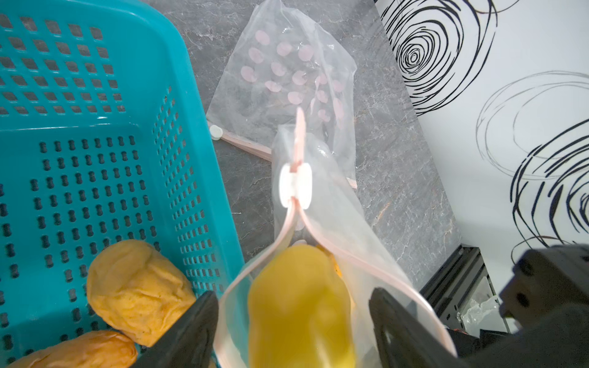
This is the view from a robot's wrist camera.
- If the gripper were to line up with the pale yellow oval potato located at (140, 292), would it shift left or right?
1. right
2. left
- 2
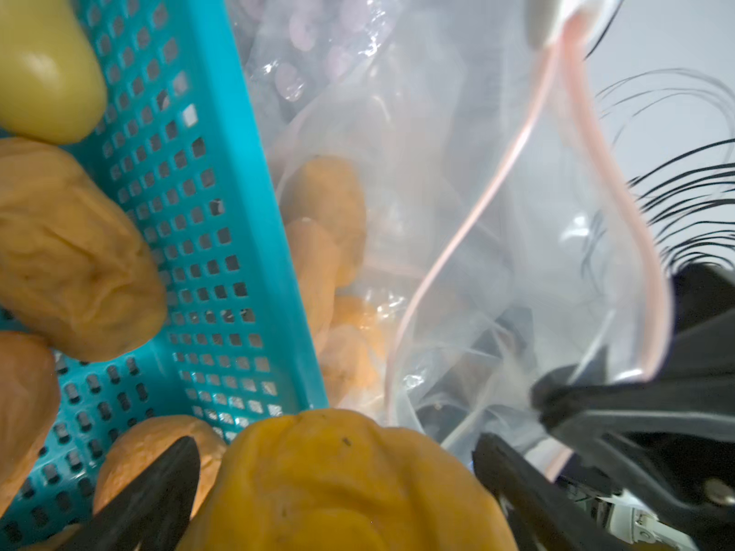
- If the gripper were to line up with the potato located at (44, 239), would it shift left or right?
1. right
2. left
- 2
